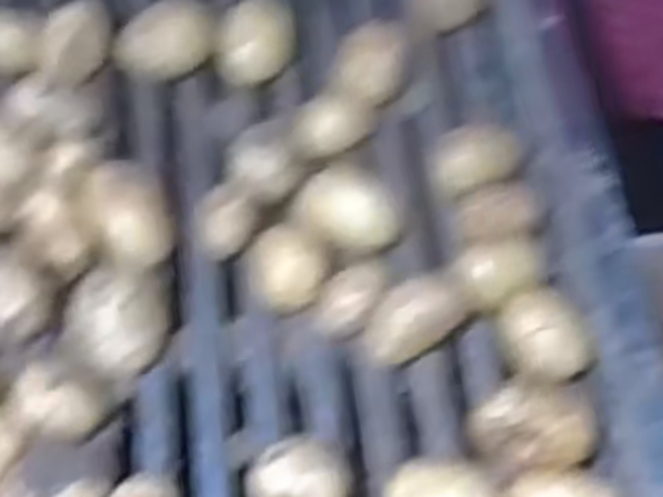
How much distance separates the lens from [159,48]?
0.73m

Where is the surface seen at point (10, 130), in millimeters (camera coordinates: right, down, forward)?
(-187, -68, 675)

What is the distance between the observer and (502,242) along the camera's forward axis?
641 millimetres

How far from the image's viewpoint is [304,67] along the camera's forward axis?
77.6 cm

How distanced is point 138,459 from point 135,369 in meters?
0.05

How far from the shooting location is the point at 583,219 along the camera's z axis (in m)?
0.64

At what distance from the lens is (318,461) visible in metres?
0.58

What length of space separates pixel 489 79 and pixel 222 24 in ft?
0.58

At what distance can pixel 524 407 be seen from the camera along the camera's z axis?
577 millimetres

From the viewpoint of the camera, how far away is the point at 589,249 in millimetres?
629

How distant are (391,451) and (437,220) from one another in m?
0.15

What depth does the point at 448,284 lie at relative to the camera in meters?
0.63

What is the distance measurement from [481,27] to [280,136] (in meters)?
0.17

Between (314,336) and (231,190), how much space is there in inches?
3.76

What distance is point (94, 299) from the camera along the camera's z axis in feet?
2.05

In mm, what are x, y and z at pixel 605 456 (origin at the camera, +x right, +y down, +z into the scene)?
(140, 107, 587)

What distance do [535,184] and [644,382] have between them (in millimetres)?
151

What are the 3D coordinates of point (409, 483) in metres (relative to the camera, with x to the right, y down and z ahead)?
(0.039, 0.118, 0.576)
